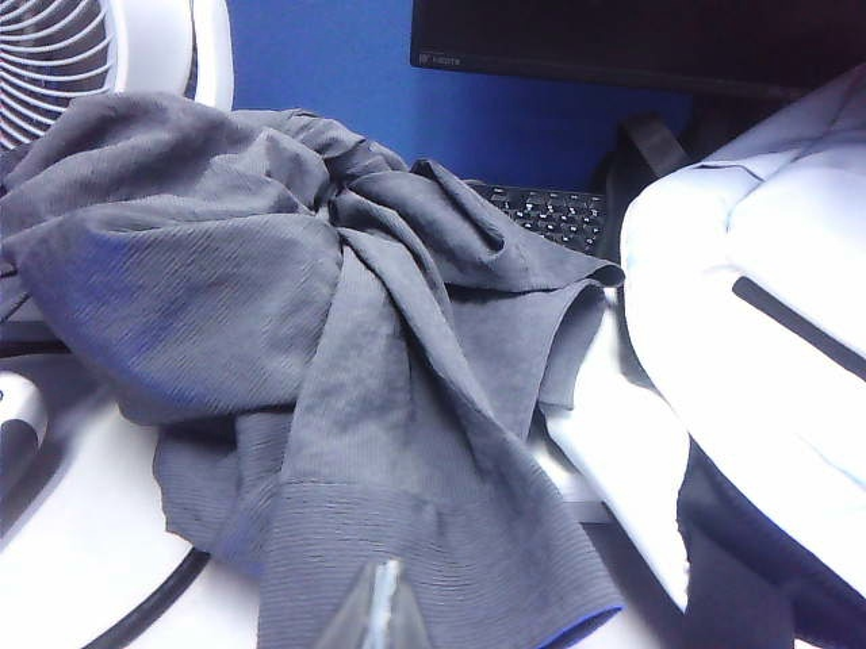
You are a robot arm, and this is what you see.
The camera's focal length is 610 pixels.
[request] How much does the wrist need to advance for the fingertips to be even with the gray clothes seen at (313, 353)? No need to be exact.
[reply] It's 15 centimeters.
[request] How much does the wrist need to advance for the fingertips to be even with the white fan seen at (95, 56)? No need to be exact.
[reply] It's 31 centimeters.
[request] Say whether the white fan seen at (95, 56) is left of the gripper.
[reply] yes
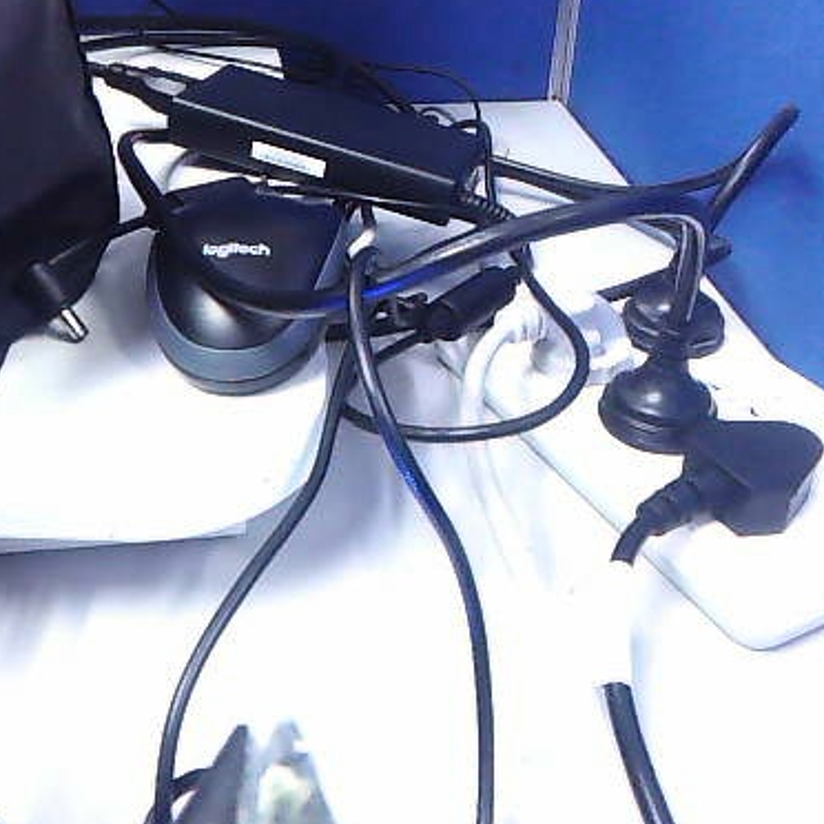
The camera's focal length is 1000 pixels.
[request] How much does the wrist need to advance for the fingertips to be even with the black power adapter seen at (333, 131)? No need to be exact.
[reply] It's 33 centimeters.
[request] How much does the wrist need to advance for the fingertips to be even with the Logitech mouse seen at (215, 331)? No need to be exact.
[reply] It's 19 centimeters.
[request] Say whether the white power strip seen at (783, 585) is left of the gripper.
[reply] no
